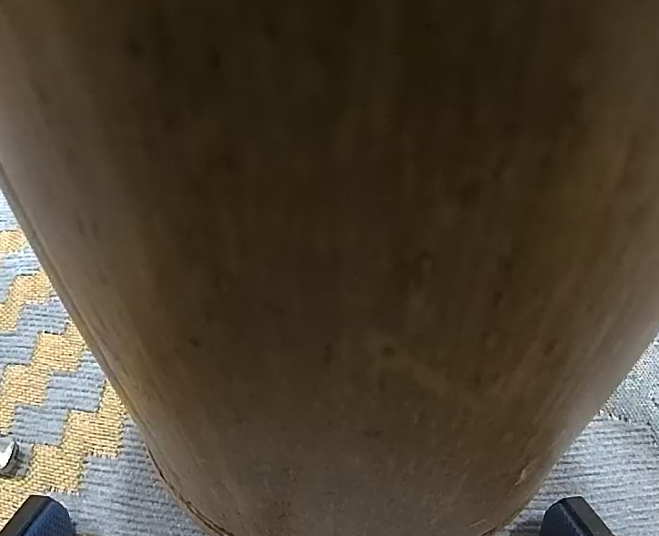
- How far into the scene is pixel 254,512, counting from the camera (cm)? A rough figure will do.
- Roughly 7 centimetres.
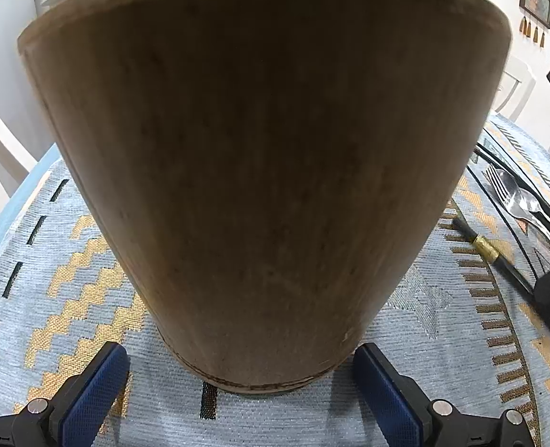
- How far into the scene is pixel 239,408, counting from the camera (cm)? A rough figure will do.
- Roughly 9 centimetres.
